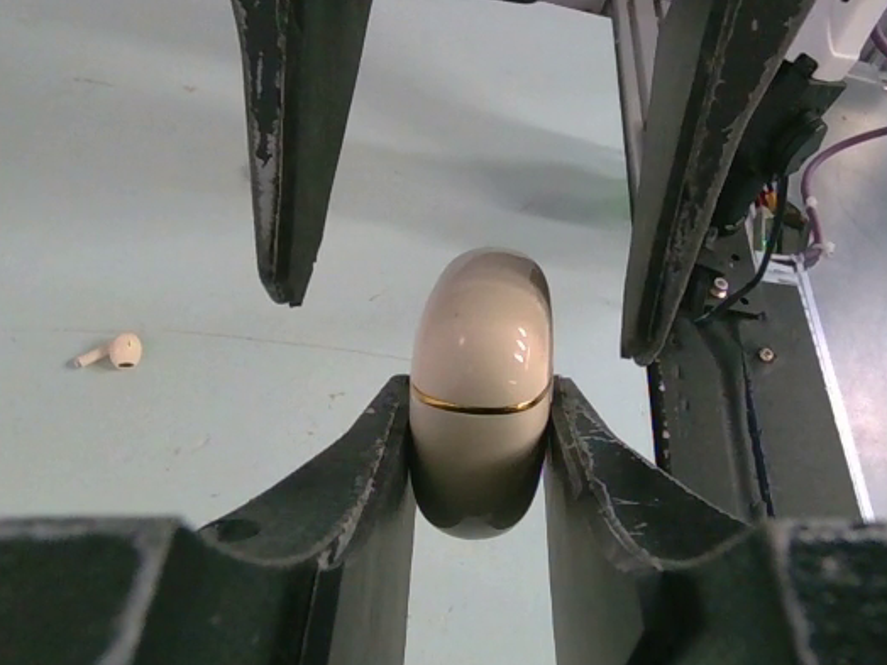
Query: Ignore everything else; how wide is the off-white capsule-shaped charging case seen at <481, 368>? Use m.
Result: about 0.021 meters
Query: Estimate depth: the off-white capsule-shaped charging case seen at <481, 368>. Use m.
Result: about 0.109 meters
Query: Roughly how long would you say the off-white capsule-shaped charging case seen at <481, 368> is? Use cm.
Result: about 4.8 centimeters
